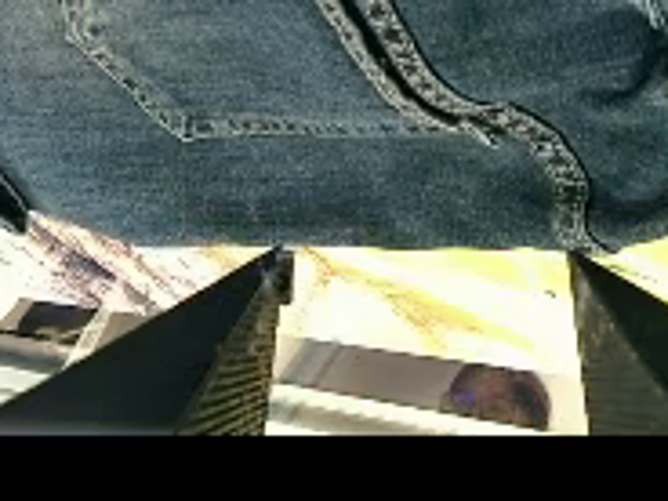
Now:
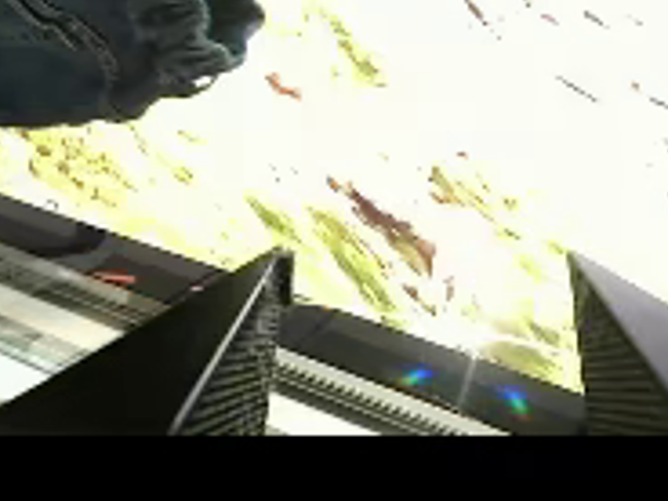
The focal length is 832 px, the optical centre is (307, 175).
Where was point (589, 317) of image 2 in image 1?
on the gripper
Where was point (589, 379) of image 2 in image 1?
on the gripper
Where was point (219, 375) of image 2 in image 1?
on the gripper
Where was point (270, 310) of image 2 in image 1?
on the gripper
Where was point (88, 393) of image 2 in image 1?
on the gripper
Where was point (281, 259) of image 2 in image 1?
on the gripper
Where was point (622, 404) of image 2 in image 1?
on the gripper
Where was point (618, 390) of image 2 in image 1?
on the gripper
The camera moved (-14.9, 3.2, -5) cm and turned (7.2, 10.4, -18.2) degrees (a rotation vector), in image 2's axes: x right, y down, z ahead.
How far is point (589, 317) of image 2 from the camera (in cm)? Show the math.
Same point in image 1: it moves with the camera, so can't triangulate
Estimated depth ≈ 14.6 cm
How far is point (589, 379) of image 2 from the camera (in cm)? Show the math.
Same point in image 1: it moves with the camera, so can't triangulate
Estimated depth ≈ 14.8 cm
